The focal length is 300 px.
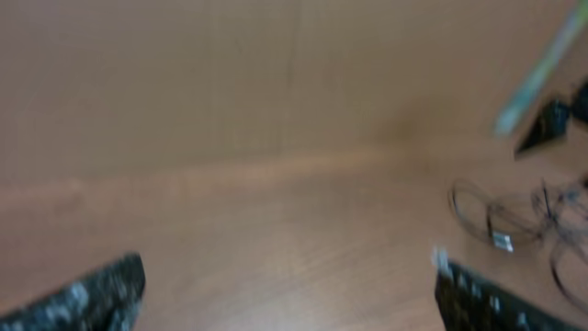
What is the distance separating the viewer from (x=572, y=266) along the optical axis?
50.5 centimetres

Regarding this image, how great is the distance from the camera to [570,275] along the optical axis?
490 millimetres

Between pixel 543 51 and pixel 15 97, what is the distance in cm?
111.8

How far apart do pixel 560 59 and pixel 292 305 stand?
3.006ft

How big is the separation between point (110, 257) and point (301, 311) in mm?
275

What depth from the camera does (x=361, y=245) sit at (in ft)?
1.583

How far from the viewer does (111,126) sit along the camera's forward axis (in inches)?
19.90

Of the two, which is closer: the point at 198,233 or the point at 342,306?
the point at 342,306

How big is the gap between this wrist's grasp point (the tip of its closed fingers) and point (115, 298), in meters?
0.050

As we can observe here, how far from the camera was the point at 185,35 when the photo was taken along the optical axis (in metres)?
0.455

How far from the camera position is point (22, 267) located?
39.0 cm

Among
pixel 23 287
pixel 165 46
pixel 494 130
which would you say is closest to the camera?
pixel 23 287

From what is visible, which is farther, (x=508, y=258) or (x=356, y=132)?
(x=356, y=132)

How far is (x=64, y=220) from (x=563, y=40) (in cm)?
114.1

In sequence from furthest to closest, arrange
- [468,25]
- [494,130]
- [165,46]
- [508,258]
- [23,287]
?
[494,130] > [468,25] > [508,258] > [165,46] > [23,287]

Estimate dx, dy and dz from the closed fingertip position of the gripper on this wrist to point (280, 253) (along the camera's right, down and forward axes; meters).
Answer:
(-0.021, 0.098, 0.359)

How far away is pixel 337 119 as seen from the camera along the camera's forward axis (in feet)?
2.201

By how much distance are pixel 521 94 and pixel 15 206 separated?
1170 millimetres

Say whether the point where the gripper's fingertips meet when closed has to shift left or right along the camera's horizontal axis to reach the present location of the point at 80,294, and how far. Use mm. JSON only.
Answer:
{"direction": "left", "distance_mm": 48}

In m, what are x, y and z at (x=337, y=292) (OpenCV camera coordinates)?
(0.060, 0.178, 0.419)

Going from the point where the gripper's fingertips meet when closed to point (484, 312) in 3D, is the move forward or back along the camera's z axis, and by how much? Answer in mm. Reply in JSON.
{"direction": "back", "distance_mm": 22}

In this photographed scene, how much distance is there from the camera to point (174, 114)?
0.532m

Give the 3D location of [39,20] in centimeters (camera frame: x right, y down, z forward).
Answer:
(-33.1, -18.9, 38.5)

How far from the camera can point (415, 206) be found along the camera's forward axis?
56.5 centimetres

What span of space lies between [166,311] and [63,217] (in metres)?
0.233

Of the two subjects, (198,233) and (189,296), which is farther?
(198,233)

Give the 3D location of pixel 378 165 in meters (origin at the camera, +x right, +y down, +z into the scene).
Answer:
(0.178, -0.001, 0.641)
